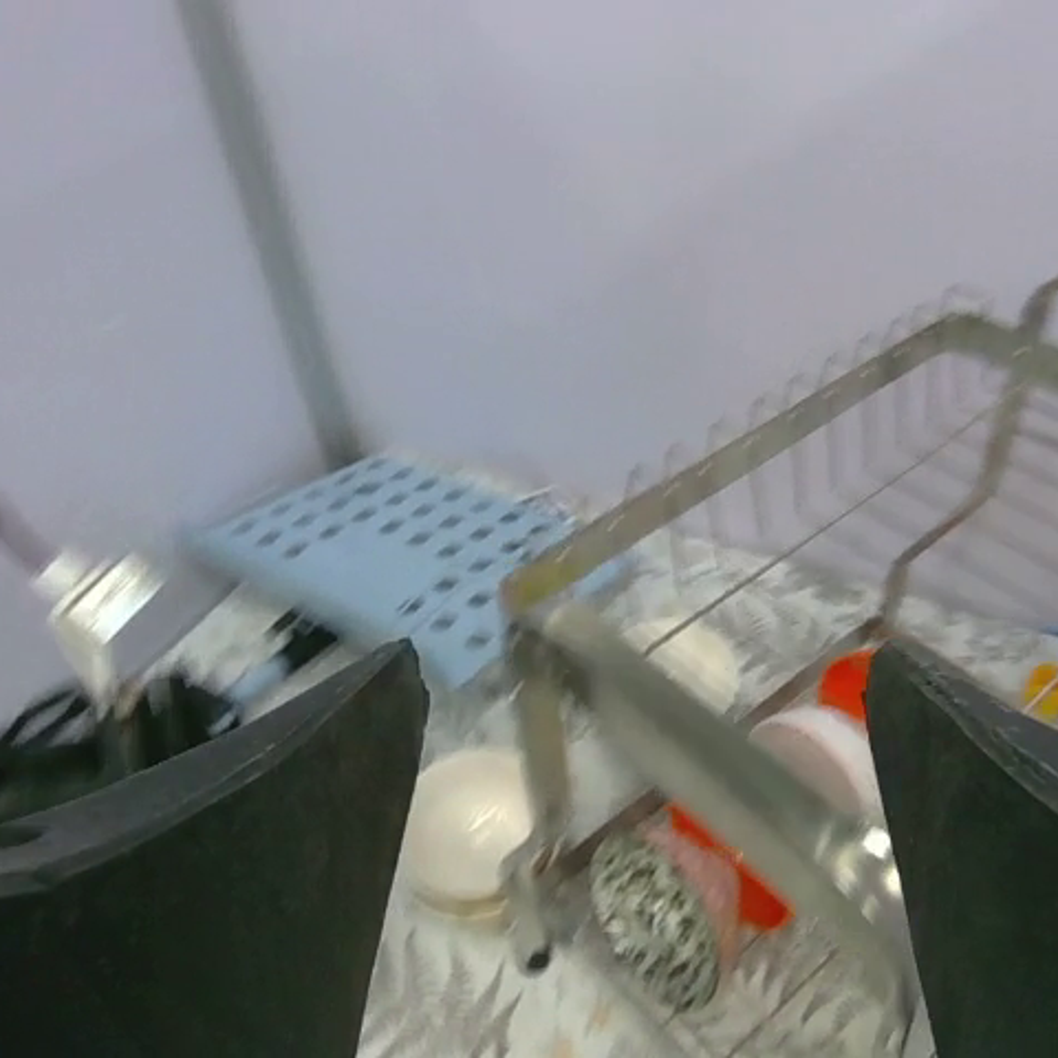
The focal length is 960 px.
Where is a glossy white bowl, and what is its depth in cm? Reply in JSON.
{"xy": [470, 814], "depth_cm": 70.3}
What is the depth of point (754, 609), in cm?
91.4
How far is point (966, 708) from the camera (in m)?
0.11
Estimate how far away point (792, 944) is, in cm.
66.9
